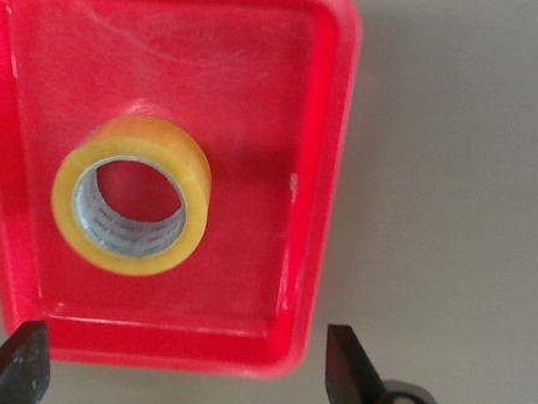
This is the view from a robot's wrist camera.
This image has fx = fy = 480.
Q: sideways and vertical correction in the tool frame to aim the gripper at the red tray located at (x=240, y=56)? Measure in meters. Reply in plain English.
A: Move the gripper 0.025 metres to the right and 0.115 metres up.
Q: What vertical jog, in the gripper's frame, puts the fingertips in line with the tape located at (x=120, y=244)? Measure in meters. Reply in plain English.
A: The up/down move of the end effector in its own frame that lines it up with the tape located at (x=120, y=244) is 0.026 metres down.
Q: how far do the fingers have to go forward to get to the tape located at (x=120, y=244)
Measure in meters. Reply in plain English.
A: 0.202 metres in the pointing direction.
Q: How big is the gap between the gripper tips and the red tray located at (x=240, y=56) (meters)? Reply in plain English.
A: I estimate 0.226 metres.
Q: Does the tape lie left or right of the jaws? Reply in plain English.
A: Left, judging by the image.
